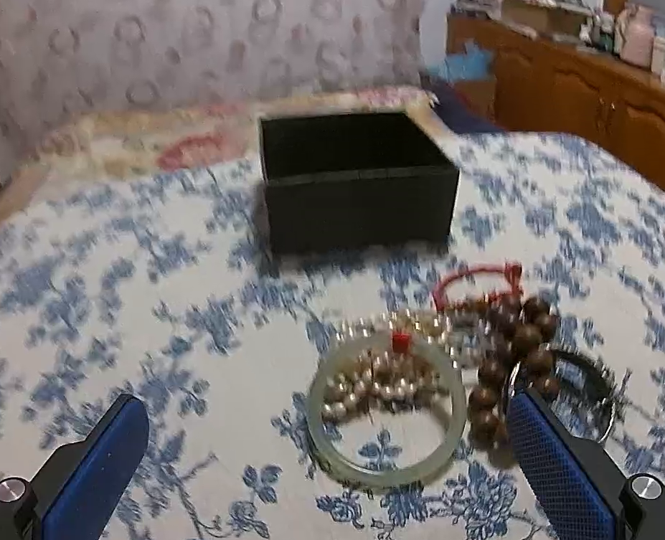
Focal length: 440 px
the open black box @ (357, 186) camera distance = 27.3 cm
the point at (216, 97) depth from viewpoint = 199.6 cm
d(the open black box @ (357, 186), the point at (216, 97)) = 198.6 cm
